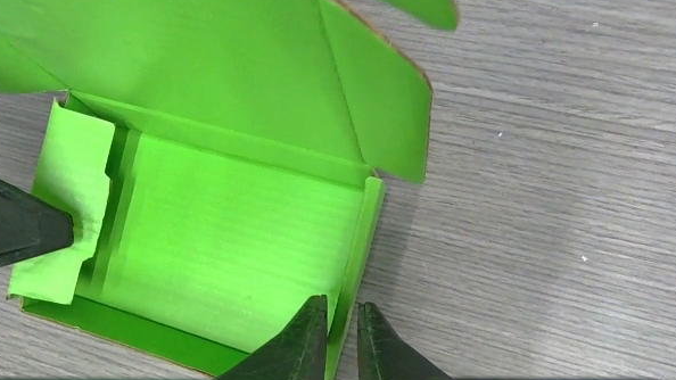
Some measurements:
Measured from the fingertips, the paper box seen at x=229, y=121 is 7 cm away.
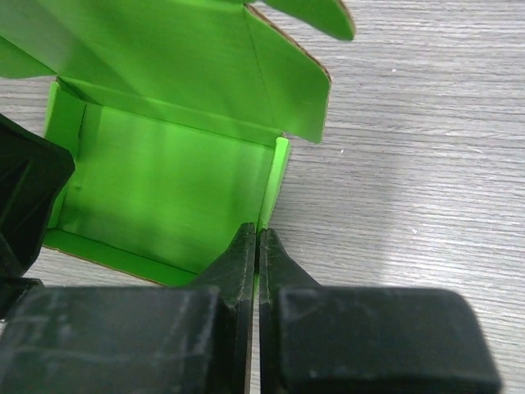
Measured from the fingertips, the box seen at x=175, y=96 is 7 cm away.
